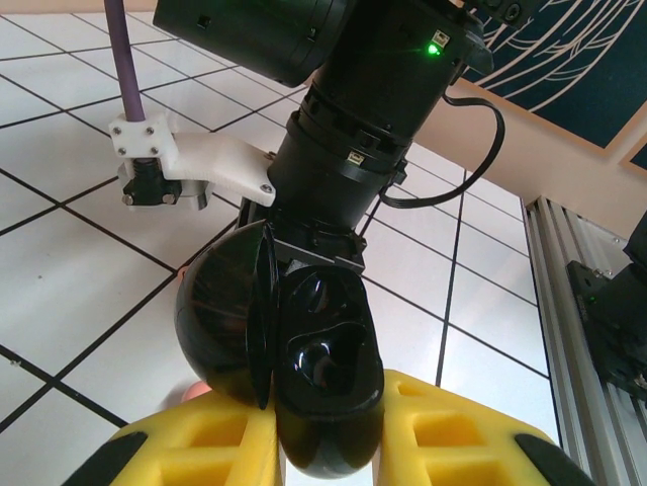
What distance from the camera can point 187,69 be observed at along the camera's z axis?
54.9cm

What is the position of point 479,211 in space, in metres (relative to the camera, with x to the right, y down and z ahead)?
(0.219, -0.047, 0.553)

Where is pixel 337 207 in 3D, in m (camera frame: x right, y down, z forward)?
(0.008, -0.019, 0.197)

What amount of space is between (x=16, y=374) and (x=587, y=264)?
0.627 meters

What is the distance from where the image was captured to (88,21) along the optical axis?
0.550 meters

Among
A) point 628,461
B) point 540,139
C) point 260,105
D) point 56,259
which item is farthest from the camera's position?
point 540,139

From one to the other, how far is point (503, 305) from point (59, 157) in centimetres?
42.4

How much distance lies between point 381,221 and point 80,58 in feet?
1.302

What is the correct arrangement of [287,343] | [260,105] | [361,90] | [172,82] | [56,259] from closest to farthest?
1. [287,343]
2. [361,90]
3. [56,259]
4. [172,82]
5. [260,105]

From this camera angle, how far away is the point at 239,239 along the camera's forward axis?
0.265ft

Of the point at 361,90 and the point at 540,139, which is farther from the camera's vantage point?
the point at 540,139

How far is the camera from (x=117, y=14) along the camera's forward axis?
0.152 meters

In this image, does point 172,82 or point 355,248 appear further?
point 172,82

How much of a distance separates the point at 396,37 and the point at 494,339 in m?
0.284

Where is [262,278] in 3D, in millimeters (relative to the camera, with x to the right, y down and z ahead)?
(-11, 6, 77)

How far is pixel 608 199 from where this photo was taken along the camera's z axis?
670mm

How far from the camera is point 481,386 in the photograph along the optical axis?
0.303m

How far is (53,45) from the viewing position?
462mm

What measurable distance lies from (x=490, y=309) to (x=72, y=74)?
1.638ft

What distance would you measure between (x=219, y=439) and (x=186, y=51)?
25.61 inches

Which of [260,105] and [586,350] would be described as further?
[260,105]

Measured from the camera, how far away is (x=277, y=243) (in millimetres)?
177

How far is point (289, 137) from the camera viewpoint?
19.4 centimetres
